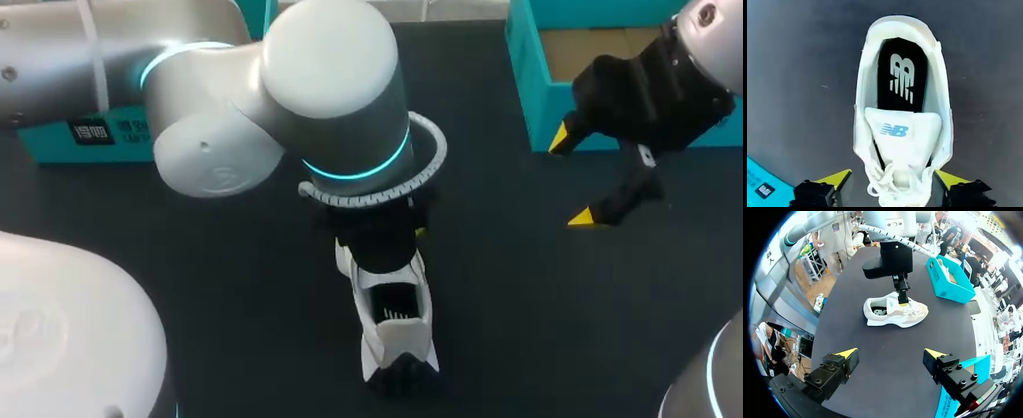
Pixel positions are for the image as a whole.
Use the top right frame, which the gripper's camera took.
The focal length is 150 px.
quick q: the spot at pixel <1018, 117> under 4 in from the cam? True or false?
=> false
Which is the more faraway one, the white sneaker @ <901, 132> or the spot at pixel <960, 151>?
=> the spot at pixel <960, 151>
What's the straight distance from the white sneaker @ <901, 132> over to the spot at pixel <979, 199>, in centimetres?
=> 8.4 cm
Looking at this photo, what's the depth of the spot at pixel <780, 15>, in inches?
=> 9.8 in
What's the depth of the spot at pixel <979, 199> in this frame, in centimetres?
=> 6.0 cm
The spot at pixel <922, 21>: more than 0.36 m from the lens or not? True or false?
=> false
